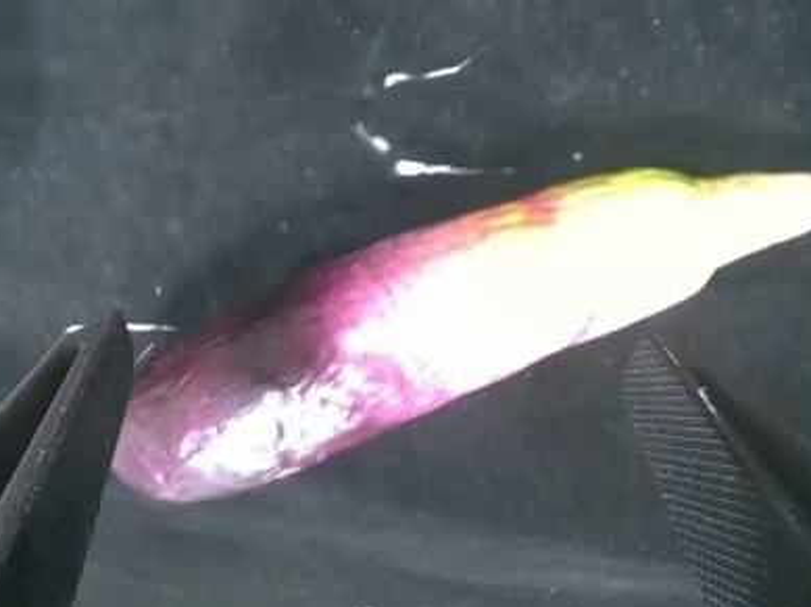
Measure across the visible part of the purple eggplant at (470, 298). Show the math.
Real size ~ 3.1 cm
Edge pixels: (438, 224), (504, 375)
Apparent size = sqrt((504 - 438)**2 + (375 - 224)**2) = 165 px
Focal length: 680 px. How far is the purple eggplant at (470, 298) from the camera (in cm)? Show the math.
Distance = focal length * real size / apparent size = 680 * 3.1 / 165 = 12.8 cm
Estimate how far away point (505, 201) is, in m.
0.137
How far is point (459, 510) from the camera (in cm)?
21.1
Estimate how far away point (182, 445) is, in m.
0.153
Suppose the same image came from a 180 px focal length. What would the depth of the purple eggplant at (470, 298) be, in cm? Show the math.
Distance = focal length * real size / apparent size = 180 * 3.1 / 165 = 3.4 cm
